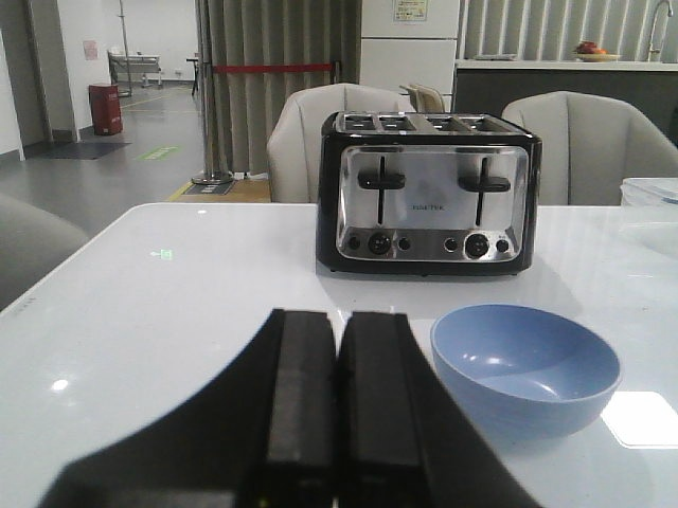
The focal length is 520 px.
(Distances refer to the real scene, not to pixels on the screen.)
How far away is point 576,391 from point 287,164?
3.677ft

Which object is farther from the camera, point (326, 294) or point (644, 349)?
point (326, 294)

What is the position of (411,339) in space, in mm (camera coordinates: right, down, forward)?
(14, 22, 104)

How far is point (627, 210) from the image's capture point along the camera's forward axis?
836 mm

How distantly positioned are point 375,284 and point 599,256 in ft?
1.081

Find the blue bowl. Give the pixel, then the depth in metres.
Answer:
(527,366), 0.444 metres

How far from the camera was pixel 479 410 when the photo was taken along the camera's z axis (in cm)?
35.8

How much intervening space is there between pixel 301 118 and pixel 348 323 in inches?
57.01

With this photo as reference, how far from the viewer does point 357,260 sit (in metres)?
0.623

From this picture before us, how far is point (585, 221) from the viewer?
0.867 metres

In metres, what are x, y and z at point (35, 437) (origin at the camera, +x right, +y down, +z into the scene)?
(-0.218, 0.149, 0.375)

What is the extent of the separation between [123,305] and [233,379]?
53.1 cm

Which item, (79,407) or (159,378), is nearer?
(79,407)

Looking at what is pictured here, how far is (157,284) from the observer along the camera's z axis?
2.035ft

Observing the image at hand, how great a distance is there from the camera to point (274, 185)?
1.420 m

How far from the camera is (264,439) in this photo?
0.073m

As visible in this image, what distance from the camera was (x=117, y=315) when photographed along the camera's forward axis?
54.7cm

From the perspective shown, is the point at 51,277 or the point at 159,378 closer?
the point at 159,378
